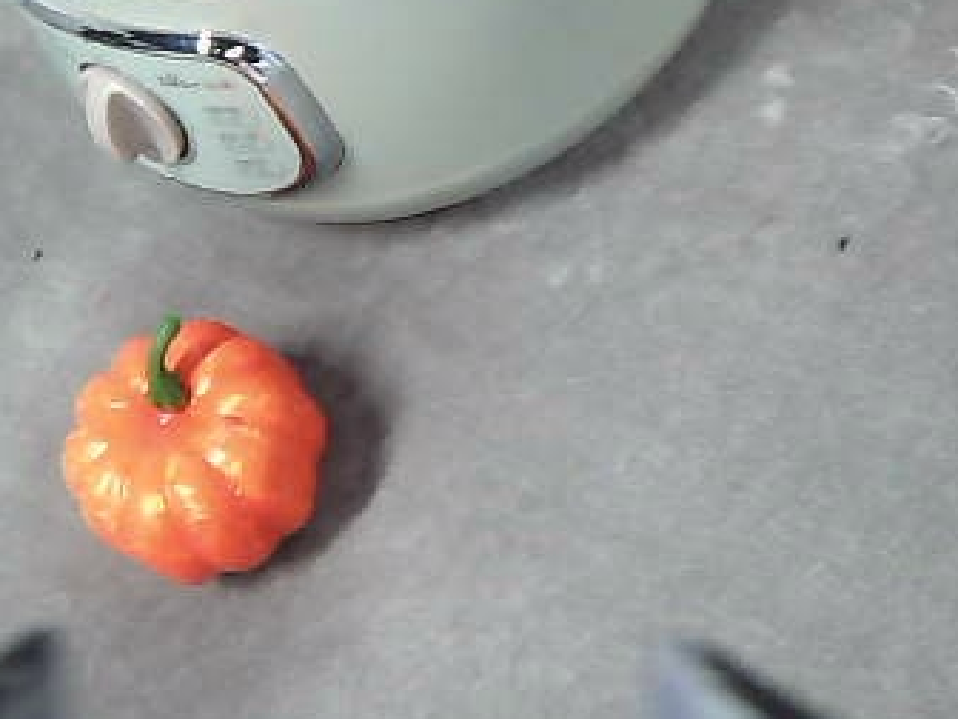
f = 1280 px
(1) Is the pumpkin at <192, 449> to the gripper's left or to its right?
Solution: Left
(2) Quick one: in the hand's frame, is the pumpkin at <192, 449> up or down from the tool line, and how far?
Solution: 7.6 cm down
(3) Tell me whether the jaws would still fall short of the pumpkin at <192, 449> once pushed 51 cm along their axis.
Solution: Nope
